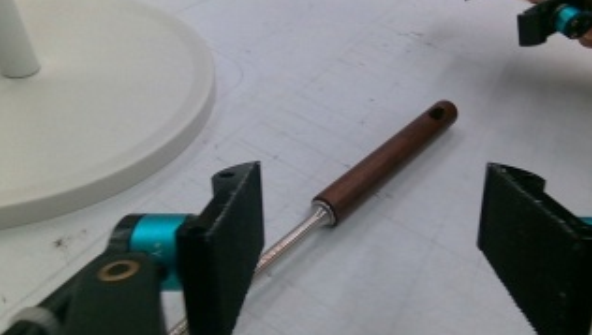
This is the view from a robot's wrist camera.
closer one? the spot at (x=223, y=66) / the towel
No towel in view

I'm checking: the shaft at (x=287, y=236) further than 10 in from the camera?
No

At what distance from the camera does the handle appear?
Roughly 8.5 in

